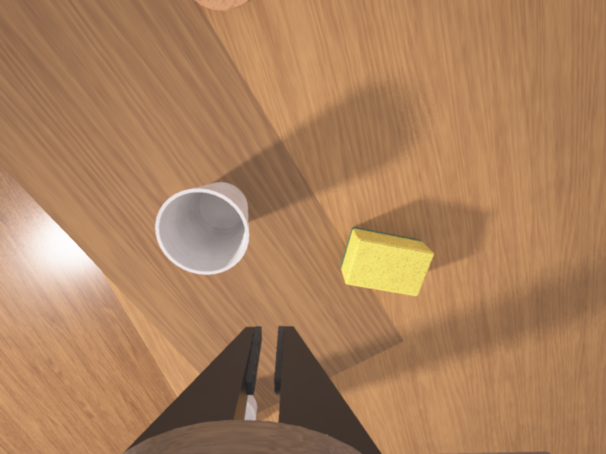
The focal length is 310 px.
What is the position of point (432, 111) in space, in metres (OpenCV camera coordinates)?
(0.140, -0.126, 0.336)

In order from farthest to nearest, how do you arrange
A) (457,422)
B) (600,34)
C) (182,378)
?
(457,422) > (182,378) > (600,34)

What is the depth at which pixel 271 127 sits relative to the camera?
335 mm

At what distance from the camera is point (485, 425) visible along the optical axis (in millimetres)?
505

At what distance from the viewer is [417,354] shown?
449 mm

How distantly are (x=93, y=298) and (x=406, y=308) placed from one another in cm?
109.8

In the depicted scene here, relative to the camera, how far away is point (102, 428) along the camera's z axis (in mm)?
1283

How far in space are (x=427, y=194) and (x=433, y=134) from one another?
0.07 m

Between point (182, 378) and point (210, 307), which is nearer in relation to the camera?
point (210, 307)

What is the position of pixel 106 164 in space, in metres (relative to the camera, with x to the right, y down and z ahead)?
(-0.217, -0.069, 0.342)

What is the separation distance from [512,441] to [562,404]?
103mm

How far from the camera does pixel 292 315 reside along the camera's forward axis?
1.373 feet

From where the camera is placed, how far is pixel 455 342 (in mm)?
445

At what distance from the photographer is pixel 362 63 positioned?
31.8cm

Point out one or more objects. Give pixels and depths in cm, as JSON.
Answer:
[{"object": "cup", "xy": [204, 228], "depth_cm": 35.5}, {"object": "sponge", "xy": [385, 261], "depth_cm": 35.0}]

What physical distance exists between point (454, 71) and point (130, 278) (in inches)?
17.55

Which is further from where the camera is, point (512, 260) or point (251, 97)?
point (512, 260)

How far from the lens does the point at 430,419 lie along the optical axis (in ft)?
1.63
